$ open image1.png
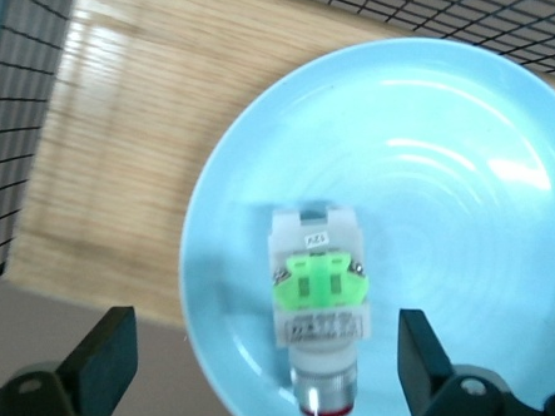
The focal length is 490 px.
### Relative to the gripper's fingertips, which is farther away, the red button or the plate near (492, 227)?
the plate

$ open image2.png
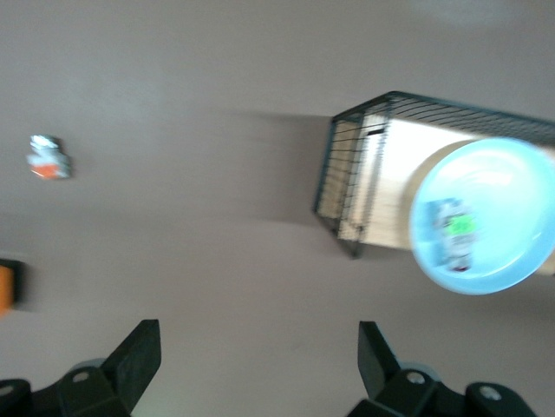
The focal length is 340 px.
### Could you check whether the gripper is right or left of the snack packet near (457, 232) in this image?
left

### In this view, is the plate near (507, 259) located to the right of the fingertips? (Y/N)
Y

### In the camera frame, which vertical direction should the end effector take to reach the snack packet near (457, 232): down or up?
up

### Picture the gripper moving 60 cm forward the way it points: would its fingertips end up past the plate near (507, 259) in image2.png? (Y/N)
Y

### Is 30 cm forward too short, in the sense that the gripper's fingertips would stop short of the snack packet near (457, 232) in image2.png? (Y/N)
N

